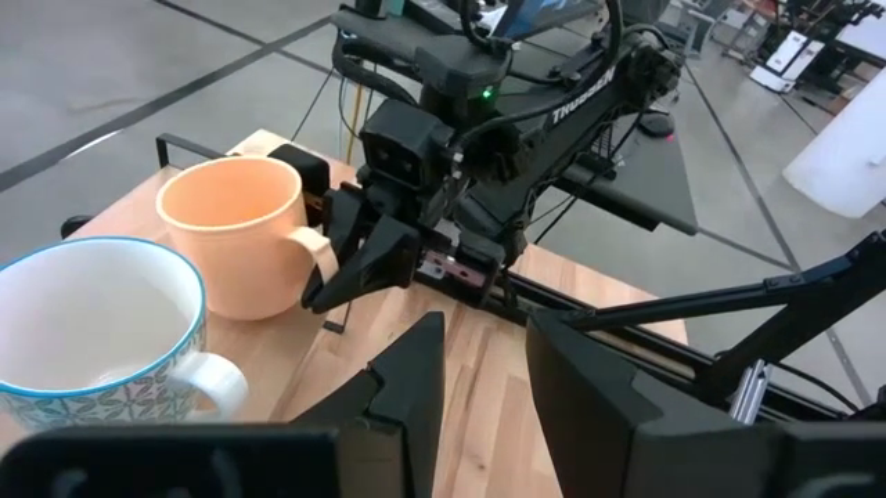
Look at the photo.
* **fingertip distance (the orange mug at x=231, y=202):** 26.1 centimeters.
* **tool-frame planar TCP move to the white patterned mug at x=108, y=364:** Left by 18.3 centimeters; down by 7.5 centimeters.
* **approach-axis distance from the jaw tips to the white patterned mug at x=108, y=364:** 9.7 centimeters.
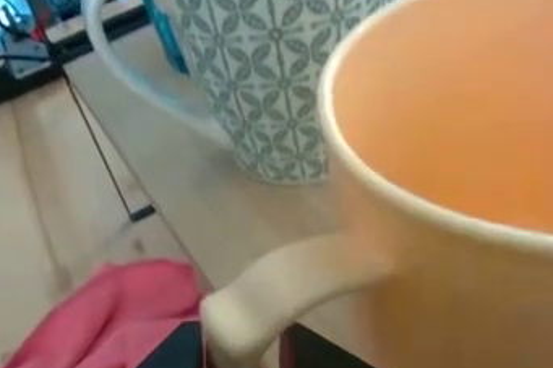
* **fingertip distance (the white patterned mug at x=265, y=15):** 10.3 centimeters.
